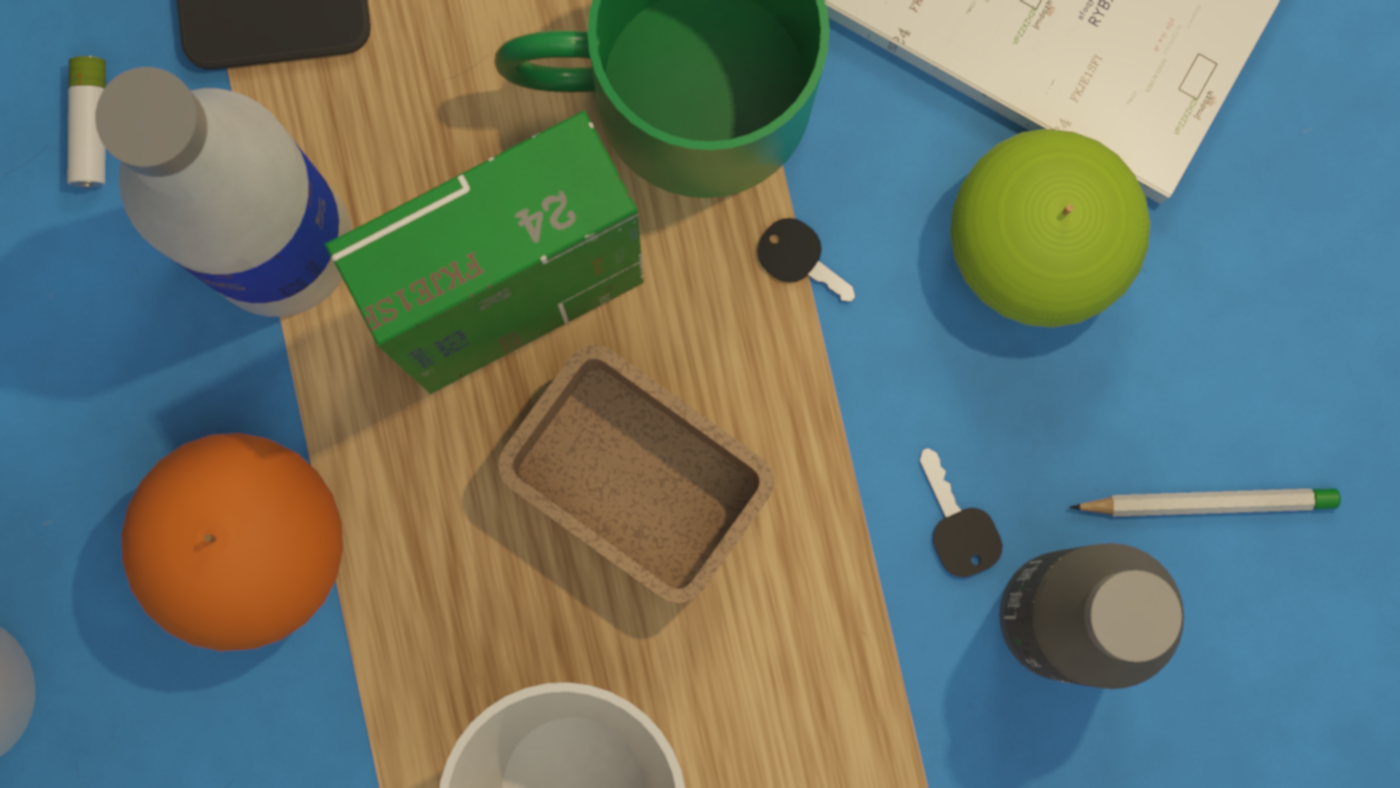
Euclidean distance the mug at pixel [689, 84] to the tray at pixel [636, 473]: 0.156 metres
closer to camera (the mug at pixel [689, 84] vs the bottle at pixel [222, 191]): the bottle
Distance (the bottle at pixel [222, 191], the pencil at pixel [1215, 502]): 0.405 metres
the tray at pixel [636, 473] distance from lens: 0.904 metres
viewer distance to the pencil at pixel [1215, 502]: 0.902 metres
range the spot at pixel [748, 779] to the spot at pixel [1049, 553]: 0.146 metres
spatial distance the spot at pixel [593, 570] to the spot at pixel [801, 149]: 0.187 metres
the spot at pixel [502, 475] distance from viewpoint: 0.865 metres
